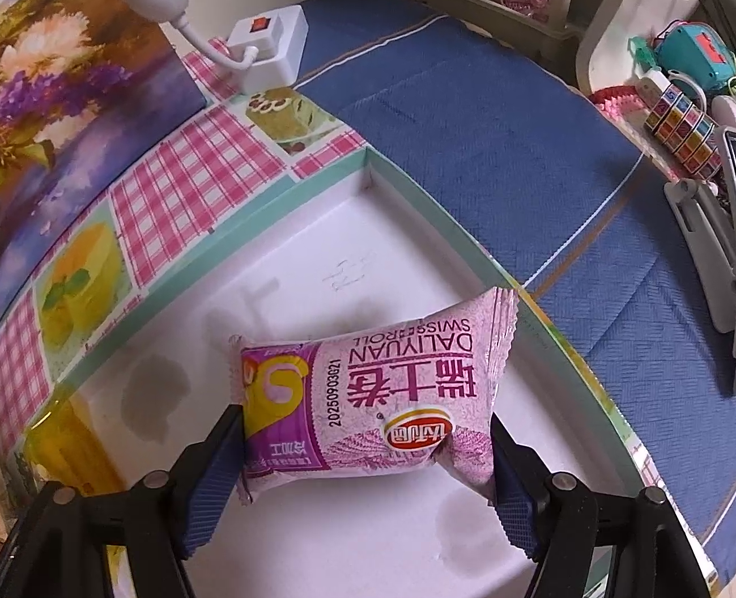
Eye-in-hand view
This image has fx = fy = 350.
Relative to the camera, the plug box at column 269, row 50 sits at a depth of 20 cm.
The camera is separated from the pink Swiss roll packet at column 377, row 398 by 9 cm.
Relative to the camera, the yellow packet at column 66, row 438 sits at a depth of 13 cm.
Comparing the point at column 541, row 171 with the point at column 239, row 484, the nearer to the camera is the point at column 239, row 484.
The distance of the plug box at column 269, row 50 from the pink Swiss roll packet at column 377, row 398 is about 25 cm.
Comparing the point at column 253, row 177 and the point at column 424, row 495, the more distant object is the point at column 253, row 177.
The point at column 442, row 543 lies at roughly 13 cm from the camera.
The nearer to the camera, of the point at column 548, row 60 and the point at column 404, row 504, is the point at column 404, row 504.
